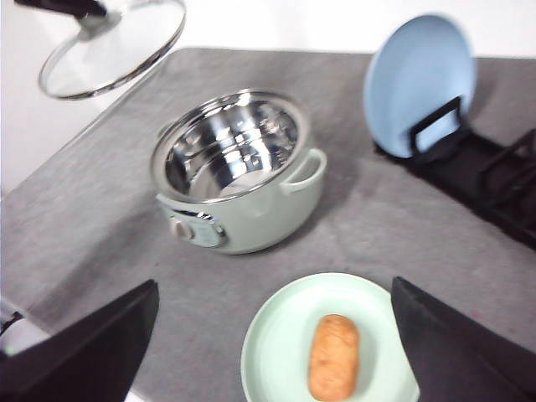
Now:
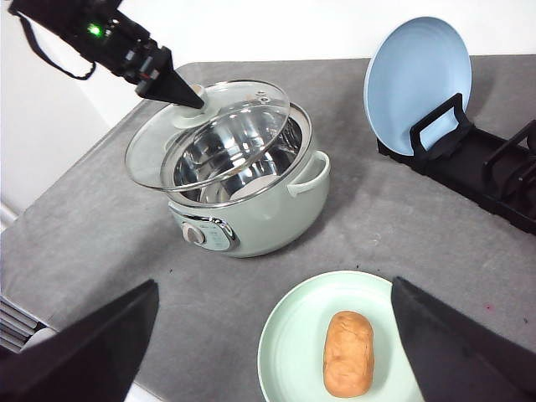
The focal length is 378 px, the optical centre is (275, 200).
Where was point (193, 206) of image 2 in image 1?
[183, 200]
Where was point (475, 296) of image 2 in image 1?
[464, 304]
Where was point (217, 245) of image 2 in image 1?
[205, 242]
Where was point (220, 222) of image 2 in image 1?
[210, 218]
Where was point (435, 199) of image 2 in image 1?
[428, 203]
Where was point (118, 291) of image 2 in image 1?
[101, 283]
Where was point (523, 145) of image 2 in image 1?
[520, 152]
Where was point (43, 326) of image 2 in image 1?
[22, 316]
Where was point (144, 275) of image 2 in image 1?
[129, 267]
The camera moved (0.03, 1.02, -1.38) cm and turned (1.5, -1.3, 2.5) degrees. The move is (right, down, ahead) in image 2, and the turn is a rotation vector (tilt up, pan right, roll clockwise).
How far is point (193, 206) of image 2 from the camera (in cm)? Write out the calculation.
Same point in image 1: (183, 200)
Lens distortion: small
With the camera's turn undone = (183, 200) rotated by (-1.5, 1.3, -2.5) degrees = (192, 214)
Shift in y = 214 - 206 = 8 px, too small to triangulate
Depth by eye ≈ 50.4 cm
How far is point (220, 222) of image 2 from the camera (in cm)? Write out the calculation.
Same point in image 1: (210, 218)
Lens distortion: small
With the camera's turn undone = (210, 218) rotated by (-1.5, 1.3, -2.5) degrees = (220, 230)
Shift in y = 230 - 222 = 8 px, too small to triangulate
Depth by eye ≈ 50.0 cm
